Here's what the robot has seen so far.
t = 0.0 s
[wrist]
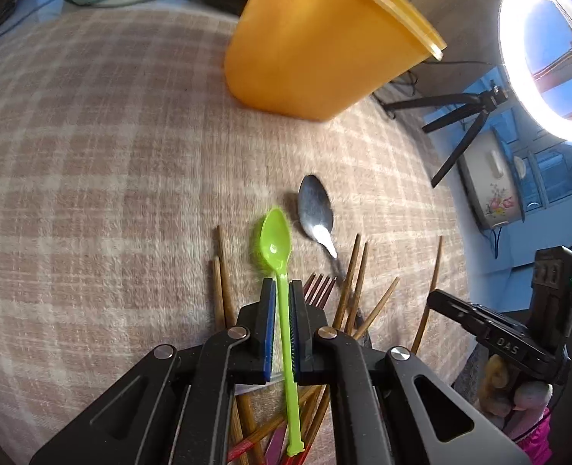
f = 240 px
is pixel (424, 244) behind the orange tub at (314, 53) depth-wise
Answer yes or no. yes
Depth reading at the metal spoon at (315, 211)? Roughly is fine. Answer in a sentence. That's 0.17 metres.
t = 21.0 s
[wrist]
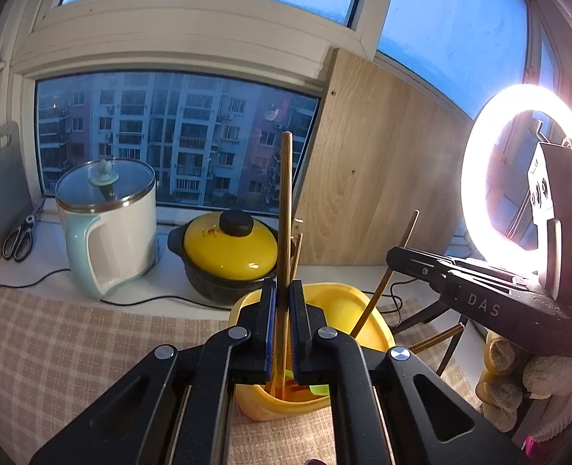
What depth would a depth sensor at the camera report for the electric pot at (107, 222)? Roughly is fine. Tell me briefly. Roughly 0.23 metres.
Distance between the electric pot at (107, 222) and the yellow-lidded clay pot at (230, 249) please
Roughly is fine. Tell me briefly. About 0.17 metres apart.
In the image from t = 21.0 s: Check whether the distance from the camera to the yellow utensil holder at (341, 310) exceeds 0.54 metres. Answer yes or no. no
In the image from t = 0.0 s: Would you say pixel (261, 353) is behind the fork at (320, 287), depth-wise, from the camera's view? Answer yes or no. no
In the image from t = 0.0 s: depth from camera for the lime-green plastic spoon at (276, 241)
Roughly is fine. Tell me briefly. Estimated at 0.16 metres.
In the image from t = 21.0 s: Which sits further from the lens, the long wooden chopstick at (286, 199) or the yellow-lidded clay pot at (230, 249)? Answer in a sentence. The yellow-lidded clay pot is deeper.
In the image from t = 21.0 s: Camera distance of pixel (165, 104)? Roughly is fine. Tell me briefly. Around 0.35 metres.
